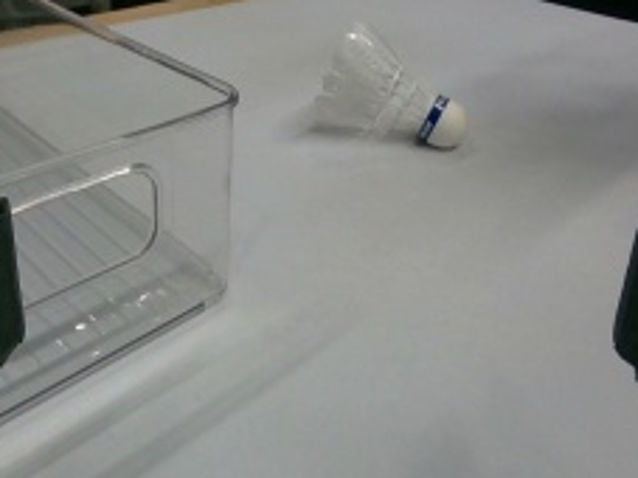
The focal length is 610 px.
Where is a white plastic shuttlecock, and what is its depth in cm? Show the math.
Position in the image: (375, 102)
Edges: (329, 67), (462, 134)
Apparent size = √((462 - 329)² + (134 - 67)²) = 149 px
Actual size ≈ 7.9 cm
Distance = focal length · actual size / apparent size = 610 · 7.9 / 149 = 32.3 cm
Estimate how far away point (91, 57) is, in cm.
24.1
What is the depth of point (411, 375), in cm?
19.8
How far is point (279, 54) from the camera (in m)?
0.454
